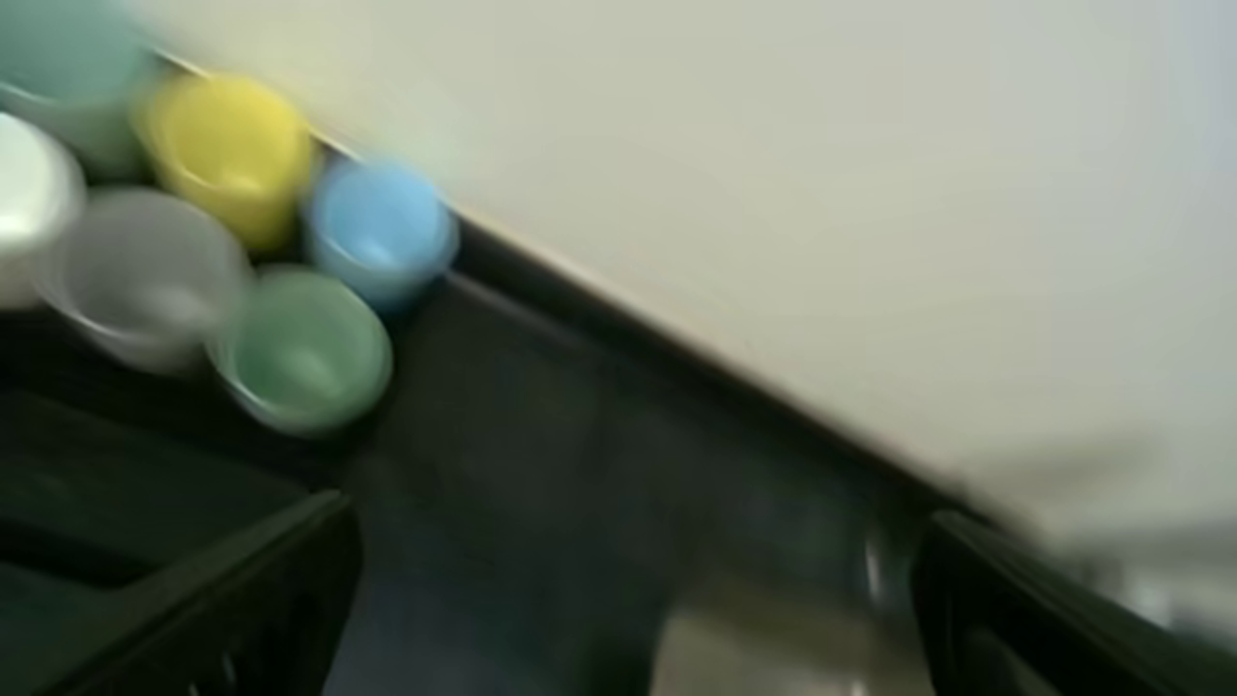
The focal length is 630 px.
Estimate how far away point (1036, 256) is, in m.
0.355
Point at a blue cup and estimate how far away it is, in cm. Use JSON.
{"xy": [383, 238], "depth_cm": 36.4}
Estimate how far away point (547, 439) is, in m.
0.455
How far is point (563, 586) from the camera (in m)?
0.420
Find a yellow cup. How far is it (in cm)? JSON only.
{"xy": [225, 134], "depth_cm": 33.2}
